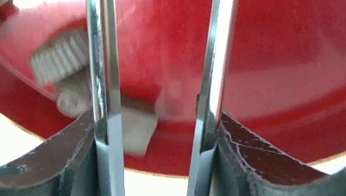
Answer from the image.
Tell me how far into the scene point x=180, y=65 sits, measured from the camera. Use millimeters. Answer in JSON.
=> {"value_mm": 194}
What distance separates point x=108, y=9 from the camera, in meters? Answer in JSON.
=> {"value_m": 0.090}
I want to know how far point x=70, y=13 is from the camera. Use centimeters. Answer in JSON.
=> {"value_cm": 18.0}
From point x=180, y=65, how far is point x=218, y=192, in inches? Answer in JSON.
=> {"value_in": 4.5}
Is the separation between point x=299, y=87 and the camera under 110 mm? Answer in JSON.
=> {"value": false}
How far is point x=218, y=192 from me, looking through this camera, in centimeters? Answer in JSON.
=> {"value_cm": 8.5}
